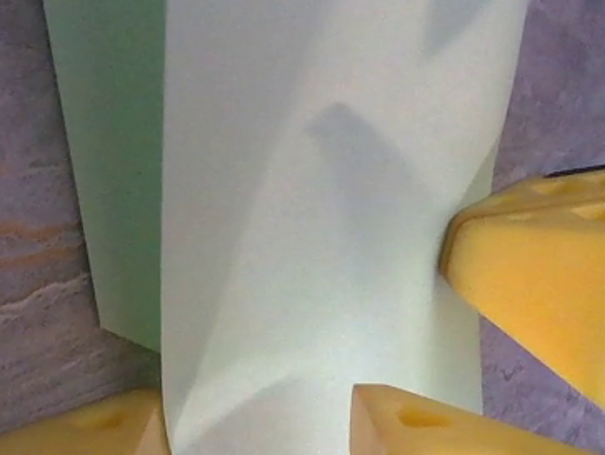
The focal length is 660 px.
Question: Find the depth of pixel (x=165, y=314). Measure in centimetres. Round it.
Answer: 9

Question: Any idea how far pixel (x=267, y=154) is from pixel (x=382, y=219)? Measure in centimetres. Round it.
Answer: 4

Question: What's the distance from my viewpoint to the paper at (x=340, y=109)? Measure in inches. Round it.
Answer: 4

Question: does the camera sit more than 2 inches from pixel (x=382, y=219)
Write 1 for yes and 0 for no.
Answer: 1

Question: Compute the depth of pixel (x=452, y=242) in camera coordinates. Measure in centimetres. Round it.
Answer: 14

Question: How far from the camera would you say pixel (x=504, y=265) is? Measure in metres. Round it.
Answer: 0.13

